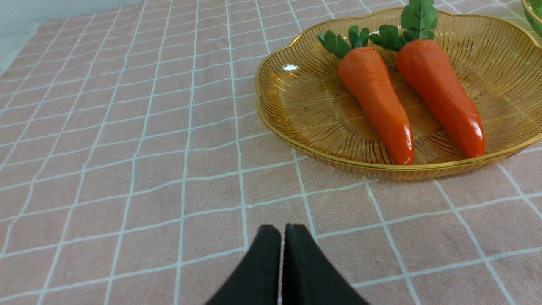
camera-to-pixel (x=291, y=260) distance (inches): 3.7
the amber plate located at (x=297, y=110) depth (from camera) (inches): 14.0
pixel (x=428, y=116) range from camera (inches): 12.8
